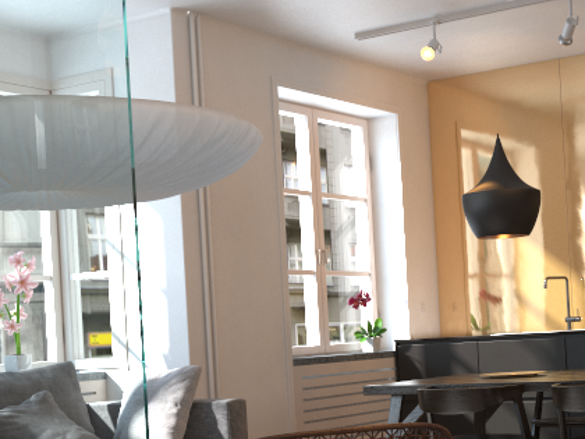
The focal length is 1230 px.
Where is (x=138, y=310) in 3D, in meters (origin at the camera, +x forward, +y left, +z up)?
(2.31, 0.29, -0.17)

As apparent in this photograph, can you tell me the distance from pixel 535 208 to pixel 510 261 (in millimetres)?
2517

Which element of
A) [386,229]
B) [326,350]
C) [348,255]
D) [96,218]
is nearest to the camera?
[96,218]

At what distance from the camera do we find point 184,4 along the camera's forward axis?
6906 mm

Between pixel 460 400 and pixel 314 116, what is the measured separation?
3292mm

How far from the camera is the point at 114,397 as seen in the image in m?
2.34

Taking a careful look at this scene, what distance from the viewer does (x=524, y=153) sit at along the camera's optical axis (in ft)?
28.7

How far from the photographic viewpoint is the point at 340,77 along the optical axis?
8.29 meters

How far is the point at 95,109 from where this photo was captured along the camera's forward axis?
240cm

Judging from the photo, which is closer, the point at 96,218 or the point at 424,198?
the point at 96,218

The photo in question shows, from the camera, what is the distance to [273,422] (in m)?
7.32

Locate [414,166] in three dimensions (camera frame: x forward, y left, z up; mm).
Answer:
(8987, -888, 381)

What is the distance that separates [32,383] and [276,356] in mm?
4977

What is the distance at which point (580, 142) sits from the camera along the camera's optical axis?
851 cm

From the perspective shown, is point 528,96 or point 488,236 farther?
point 528,96

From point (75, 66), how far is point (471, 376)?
452 cm

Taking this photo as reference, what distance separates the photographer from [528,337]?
312 inches

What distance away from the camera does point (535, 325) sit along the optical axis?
8.63 m

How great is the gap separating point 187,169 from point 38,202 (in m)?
1.46

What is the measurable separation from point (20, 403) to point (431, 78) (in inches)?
275

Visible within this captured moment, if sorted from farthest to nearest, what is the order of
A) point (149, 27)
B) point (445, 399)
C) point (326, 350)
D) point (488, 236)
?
1. point (326, 350)
2. point (149, 27)
3. point (488, 236)
4. point (445, 399)

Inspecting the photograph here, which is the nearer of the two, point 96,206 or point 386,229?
point 96,206

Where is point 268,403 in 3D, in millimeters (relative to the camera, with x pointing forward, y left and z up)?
(7296, 146, -1095)
